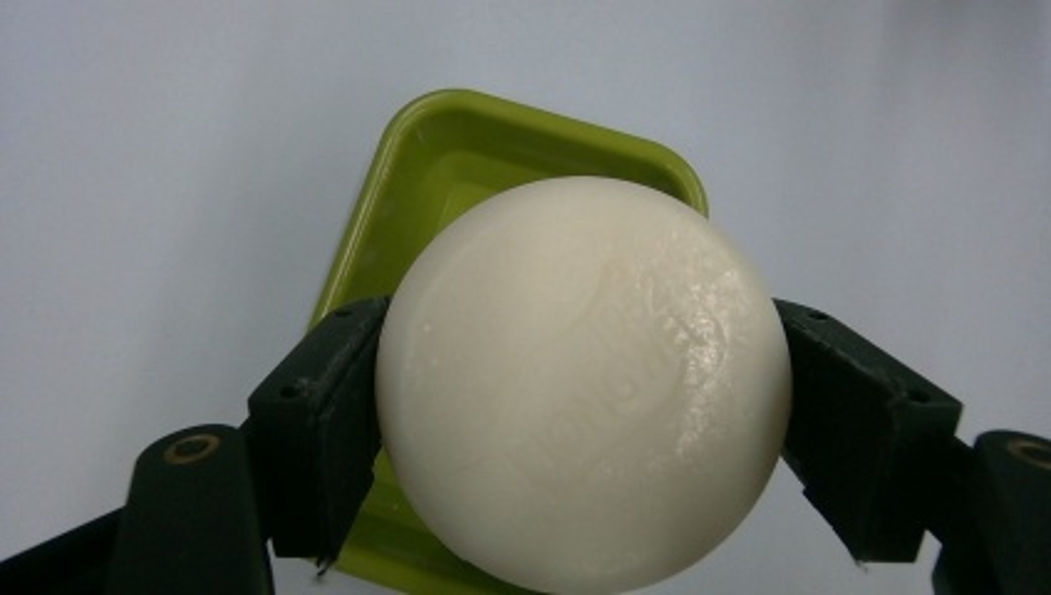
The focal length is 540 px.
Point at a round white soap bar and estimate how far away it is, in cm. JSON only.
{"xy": [586, 383], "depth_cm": 7.4}
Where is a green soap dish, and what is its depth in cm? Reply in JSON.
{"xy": [469, 142], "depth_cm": 16.5}
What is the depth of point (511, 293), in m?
0.076
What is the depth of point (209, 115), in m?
0.190
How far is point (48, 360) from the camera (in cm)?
17.3
